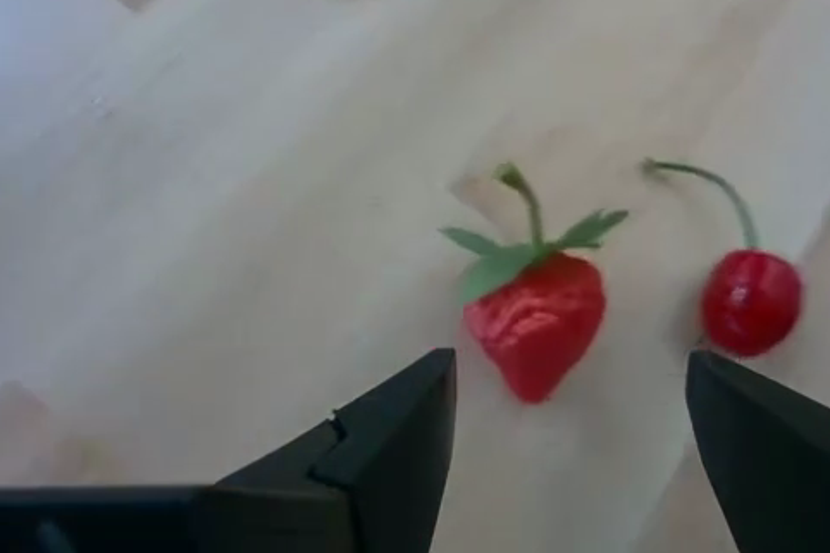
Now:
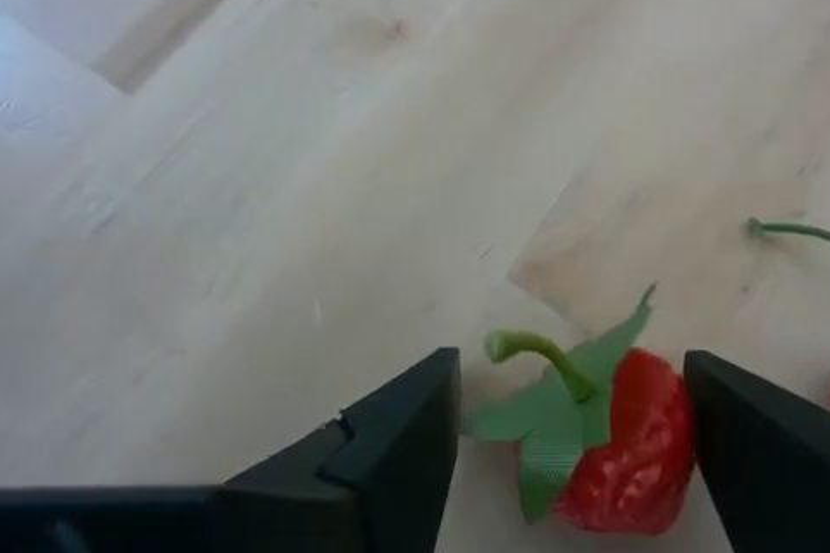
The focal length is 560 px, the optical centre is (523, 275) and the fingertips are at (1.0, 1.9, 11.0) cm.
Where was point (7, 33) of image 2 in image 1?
out of view
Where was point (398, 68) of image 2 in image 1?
[370, 19]
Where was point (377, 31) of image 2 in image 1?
out of view
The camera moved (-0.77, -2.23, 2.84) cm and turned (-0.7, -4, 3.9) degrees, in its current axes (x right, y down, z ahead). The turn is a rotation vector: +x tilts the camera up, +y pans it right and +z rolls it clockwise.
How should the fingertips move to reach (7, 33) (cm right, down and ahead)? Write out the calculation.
Same point in image 1: out of view, so can't triangulate
Depth: about 13.6 cm
Right of the camera: about -12.7 cm
Down from the camera: about -6.0 cm
From the fingertips = (right, down, depth) - fingertips = (-12.7, -6.0, 13.6) - (1.0, 1.9, 11.0) = (-13.7, -7.9, 2.6) cm
Between the fingers? no
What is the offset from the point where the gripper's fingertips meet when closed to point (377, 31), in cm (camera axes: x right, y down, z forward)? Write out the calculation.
Same point in image 1: out of view, so can't triangulate
Depth: about 14.2 cm
Right of the camera = (x - centre x) * depth / focal length = (377 - 523) * 14.2 / 560 = -3.7 cm
Down from the camera = (y - centre y) * depth / focal length = (31 - 275) * 14.2 / 560 = -6.2 cm
From the fingertips = (right, down, depth) - fingertips = (-3.7, -6.2, 14.2) - (1.0, 1.9, 11.0) = (-4.7, -8.1, 3.2) cm
Between the fingers? no
